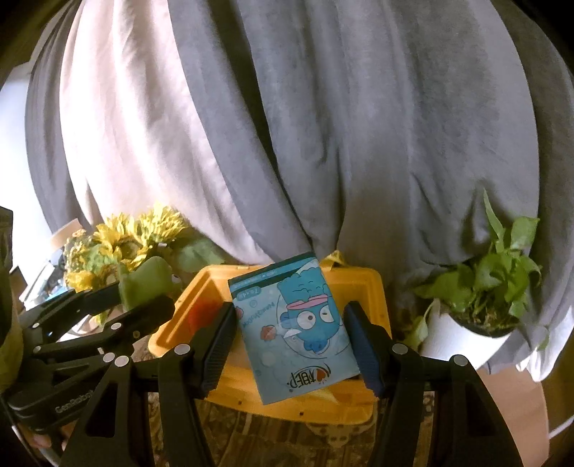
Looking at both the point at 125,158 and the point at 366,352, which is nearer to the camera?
the point at 366,352

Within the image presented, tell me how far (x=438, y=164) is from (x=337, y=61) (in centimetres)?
20.5

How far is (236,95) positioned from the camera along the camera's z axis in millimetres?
234

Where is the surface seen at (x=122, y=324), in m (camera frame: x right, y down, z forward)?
(-0.094, 0.044, 0.092)

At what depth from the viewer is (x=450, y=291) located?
0.188 meters

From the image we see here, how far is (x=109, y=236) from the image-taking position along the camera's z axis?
274mm

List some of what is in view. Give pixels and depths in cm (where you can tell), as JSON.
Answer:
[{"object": "green plant", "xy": [481, 309]}, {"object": "basket", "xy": [377, 287], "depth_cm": 28.5}, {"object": "frog", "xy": [147, 284], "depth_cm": 12.3}]

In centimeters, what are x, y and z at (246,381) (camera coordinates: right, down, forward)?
(-4.3, 13.3, 18.8)

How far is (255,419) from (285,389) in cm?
25.8

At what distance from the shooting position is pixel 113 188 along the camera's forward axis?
0.370 meters

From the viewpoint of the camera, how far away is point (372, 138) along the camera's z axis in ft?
0.702

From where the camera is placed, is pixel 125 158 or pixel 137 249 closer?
pixel 137 249

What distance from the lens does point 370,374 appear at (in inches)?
2.89

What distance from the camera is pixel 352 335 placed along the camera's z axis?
0.098 metres

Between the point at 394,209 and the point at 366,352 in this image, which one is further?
the point at 394,209

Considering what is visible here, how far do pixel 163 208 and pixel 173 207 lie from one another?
21 millimetres

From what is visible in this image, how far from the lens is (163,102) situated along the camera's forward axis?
0.975 feet

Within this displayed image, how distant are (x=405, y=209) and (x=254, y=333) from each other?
0.259 meters
